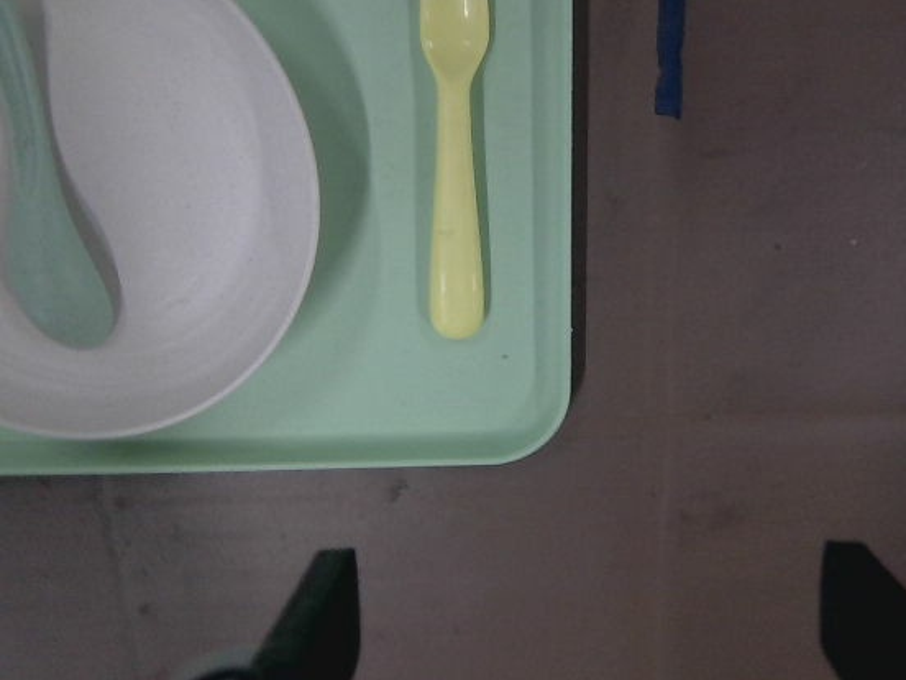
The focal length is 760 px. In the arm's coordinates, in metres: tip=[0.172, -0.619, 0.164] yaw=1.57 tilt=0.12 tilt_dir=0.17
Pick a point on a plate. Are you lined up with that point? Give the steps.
Plate: pixel (184, 138)
Spot straight below the gripper: (551, 341)
Offset right in the picture ≈ -0.139 m
Offset up in the picture ≈ 0.086 m
Picture right, in the arm's axes = (cos(yaw), sin(yaw)) = (cos(1.57), sin(1.57)) = (0.001, 1.000)
Picture up, in the arm's axes = (-sin(yaw), cos(yaw)) = (-1.000, 0.001)
Move = offset right × picture right + offset up × picture up = -0.139 × (0.001, 1.000) + 0.086 × (-1.000, 0.001) = (-0.086, -0.139) m
Goal = tip + move = (0.172, -0.619) + (-0.086, -0.139) = (0.086, -0.758) m
Length of the move = √((-0.086)² + (-0.139)²) = 0.163 m
Lined up (within 0.02 m)? 0.163 ≥ 0.02, so no
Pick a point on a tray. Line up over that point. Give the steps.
Tray: pixel (363, 386)
Spot straight below the gripper: (551, 341)
Offset right in the picture ≈ -0.080 m
Offset up in the picture ≈ -0.019 m
Picture right, in the arm's axes = (cos(yaw), sin(yaw)) = (cos(1.57), sin(1.57)) = (0.001, 1.000)
Picture up, in the arm's axes = (-sin(yaw), cos(yaw)) = (-1.000, 0.001)
Move = offset right × picture right + offset up × picture up = -0.080 × (0.001, 1.000) + (-0.019) × (-1.000, 0.001) = (0.019, -0.080) m
Goal = tip + move = (0.172, -0.619) + (0.019, -0.080) = (0.191, -0.699) m
Length of the move = √(0.019² + (-0.080)²) = 0.082 m
Lined up before the move (within 0.02 m)? 0.082 ≥ 0.02, so no
